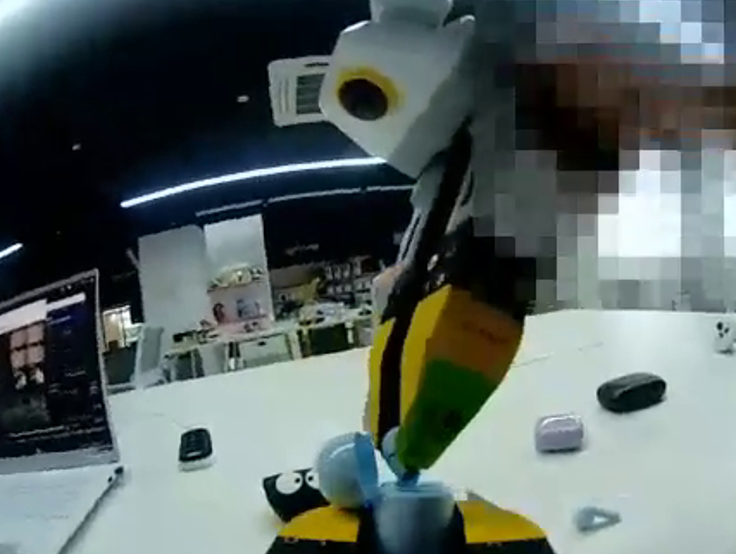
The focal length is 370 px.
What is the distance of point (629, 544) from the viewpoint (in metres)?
0.12

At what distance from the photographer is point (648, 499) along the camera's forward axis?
6.14 inches

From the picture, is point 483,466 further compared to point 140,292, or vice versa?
point 140,292

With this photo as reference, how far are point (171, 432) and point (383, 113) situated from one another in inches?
22.72

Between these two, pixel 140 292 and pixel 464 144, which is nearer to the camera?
pixel 464 144

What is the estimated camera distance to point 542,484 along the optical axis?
0.731 ft

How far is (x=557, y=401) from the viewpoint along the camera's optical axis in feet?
1.29

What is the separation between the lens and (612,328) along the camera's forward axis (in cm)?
75.7

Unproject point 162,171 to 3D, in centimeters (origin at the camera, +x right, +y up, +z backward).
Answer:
(-218.5, 118.0, -331.1)

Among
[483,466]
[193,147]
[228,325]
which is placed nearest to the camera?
[483,466]

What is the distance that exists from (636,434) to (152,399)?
1.00m

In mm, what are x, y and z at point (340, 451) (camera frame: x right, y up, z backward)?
(-8, -46, -90)

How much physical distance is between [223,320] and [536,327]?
3509 mm

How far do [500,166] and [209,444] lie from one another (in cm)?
45.3

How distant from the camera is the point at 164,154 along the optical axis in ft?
9.82

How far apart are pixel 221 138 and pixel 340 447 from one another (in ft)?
11.56

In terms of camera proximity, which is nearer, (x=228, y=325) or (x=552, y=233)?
(x=552, y=233)

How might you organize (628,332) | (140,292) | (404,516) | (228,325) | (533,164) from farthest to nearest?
(140,292)
(228,325)
(628,332)
(533,164)
(404,516)

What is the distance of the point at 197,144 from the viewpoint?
9.860ft

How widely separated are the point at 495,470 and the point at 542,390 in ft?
0.74

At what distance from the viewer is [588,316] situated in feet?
3.36

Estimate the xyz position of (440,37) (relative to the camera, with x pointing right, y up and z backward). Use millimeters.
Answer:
(24, 91, -113)

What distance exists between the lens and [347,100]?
0.14 metres
